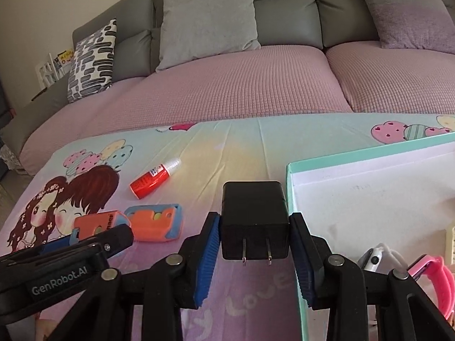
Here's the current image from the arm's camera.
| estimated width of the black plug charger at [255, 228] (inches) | 1.4 |
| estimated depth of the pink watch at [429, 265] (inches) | 3.9 |
